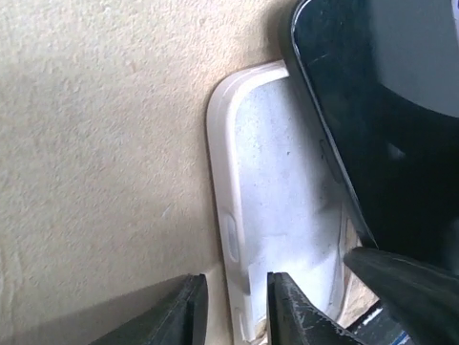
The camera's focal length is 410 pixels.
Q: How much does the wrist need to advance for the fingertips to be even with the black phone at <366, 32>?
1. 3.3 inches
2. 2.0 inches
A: 2.
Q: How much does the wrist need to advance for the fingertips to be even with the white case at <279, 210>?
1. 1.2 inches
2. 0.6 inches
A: 1.
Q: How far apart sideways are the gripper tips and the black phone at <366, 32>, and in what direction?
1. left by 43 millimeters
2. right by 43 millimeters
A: 2.
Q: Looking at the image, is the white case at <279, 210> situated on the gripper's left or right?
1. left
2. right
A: 2.
